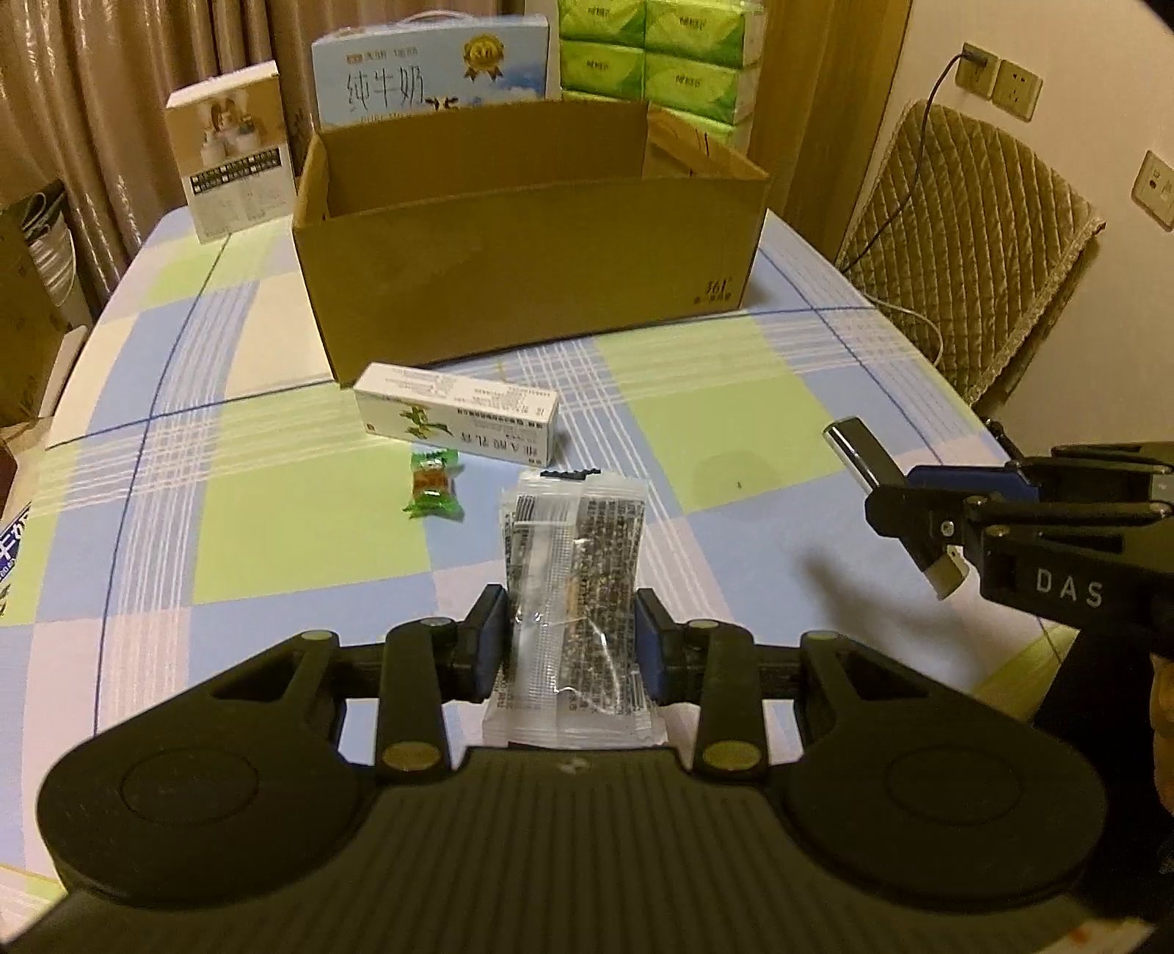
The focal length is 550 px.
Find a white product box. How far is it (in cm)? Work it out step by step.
Location: (491, 419)
Opposite edges: (448, 447), (461, 376)
Size in pixels = √((461 - 448)² + (447 - 376)²) = 72 px
True size ≈ 4.4 cm
Depth = focal length · true size / size in pixels = 550 · 4.4 / 72 = 33.6 cm
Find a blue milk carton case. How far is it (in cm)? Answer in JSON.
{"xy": [430, 61], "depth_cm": 47.3}
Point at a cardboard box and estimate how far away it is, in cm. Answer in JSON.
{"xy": [532, 220], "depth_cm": 31.7}
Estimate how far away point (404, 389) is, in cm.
31.6
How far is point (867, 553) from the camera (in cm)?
30.0
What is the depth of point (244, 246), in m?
0.495
